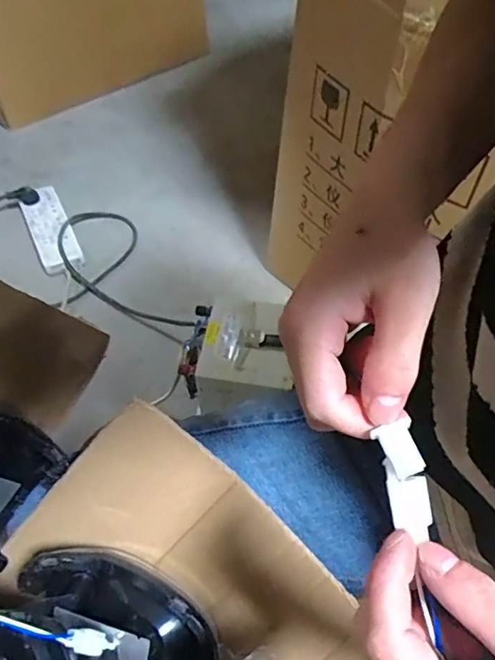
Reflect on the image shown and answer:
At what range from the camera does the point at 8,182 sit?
3.914ft

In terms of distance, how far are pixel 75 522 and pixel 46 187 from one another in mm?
902

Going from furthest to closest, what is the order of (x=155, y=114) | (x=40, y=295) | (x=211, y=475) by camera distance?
1. (x=155, y=114)
2. (x=40, y=295)
3. (x=211, y=475)

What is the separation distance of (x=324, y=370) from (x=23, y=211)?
988 mm

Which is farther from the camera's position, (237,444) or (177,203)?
(177,203)

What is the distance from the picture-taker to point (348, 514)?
1.199ft

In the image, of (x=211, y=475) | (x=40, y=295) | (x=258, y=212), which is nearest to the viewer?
(x=211, y=475)

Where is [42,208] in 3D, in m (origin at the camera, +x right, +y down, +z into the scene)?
(-0.398, -0.233, 1.040)

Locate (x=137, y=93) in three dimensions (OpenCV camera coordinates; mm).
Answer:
(-274, -587, 1357)

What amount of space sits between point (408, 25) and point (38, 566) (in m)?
0.549

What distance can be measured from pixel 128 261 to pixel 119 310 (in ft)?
0.478

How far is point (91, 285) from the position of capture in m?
0.968

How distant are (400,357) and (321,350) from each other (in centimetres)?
2.9

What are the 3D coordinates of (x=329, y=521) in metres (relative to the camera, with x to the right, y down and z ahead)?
(0.061, 0.141, 0.366)

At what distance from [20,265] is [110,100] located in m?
0.575

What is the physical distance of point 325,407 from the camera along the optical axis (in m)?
0.191

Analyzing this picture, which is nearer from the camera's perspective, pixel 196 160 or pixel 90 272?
pixel 90 272

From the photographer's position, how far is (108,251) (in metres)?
1.009

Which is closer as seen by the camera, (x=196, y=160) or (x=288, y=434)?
(x=288, y=434)

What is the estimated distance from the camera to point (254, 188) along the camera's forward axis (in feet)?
3.771

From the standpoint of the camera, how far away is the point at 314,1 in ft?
2.116

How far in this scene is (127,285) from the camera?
0.973 meters

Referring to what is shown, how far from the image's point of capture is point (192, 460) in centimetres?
34.8
